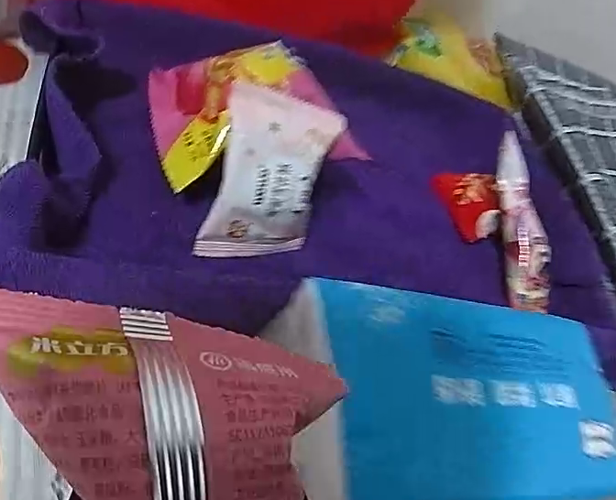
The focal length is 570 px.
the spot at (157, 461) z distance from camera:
80 millimeters.
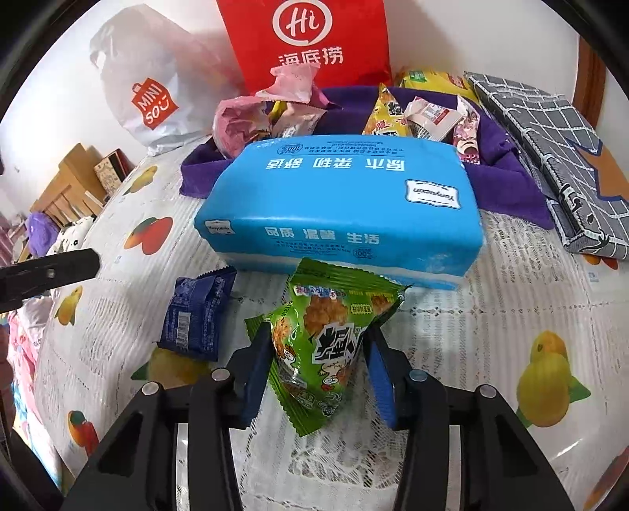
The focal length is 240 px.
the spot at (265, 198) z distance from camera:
119 millimeters.
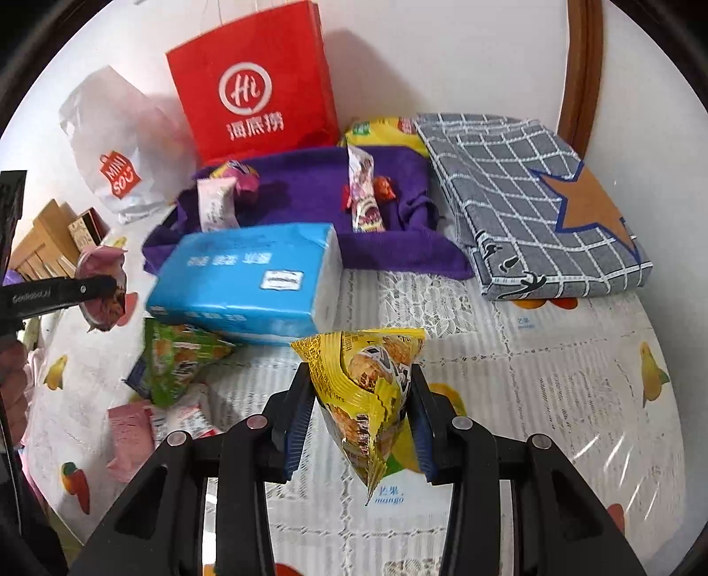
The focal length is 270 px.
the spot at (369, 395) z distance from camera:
85 millimeters.
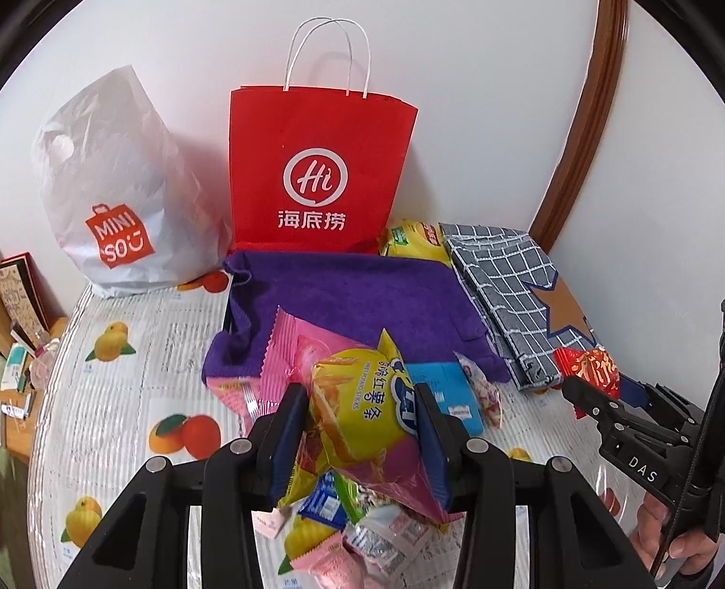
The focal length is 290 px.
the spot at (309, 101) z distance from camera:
285 millimeters.
